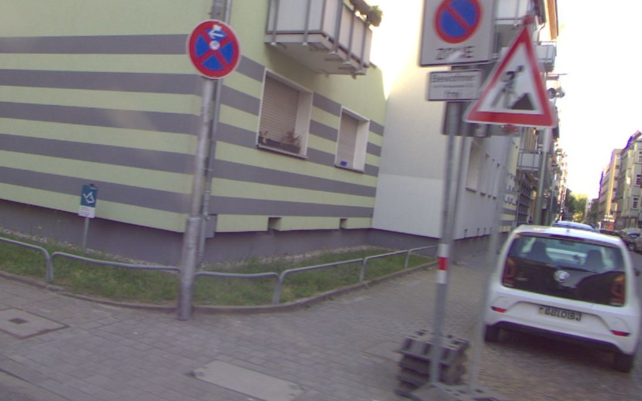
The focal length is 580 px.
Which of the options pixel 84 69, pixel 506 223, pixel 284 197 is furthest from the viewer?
pixel 506 223

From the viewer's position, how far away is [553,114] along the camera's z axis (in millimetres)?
4117

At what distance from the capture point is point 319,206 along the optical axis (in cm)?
1300

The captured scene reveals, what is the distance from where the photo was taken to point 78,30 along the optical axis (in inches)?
360

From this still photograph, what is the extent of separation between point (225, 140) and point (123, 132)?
1590 mm

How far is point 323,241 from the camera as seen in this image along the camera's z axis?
45.7 ft

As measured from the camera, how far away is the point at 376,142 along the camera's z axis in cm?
1631

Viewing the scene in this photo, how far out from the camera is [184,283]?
7.83m

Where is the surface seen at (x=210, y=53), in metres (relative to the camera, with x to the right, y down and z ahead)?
(-1.16, -1.46, 5.88)

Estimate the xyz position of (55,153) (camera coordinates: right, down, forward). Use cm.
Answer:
(-445, -75, 925)

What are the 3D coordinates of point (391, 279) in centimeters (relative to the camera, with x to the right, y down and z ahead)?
(130, 145, 1123)

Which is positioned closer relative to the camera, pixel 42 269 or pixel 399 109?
pixel 42 269

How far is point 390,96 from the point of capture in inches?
663

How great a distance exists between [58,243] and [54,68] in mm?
3307

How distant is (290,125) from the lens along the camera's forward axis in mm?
11829

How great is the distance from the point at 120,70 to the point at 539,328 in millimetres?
6808

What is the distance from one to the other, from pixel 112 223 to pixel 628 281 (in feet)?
23.2

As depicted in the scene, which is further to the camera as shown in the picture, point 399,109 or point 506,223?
point 506,223

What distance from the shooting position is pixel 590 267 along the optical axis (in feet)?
22.6

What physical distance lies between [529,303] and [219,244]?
4903mm

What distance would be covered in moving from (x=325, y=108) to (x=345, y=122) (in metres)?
2.21

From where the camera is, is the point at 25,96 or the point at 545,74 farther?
the point at 25,96

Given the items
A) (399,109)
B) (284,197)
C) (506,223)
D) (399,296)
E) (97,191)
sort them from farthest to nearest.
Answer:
(506,223), (399,109), (284,197), (399,296), (97,191)
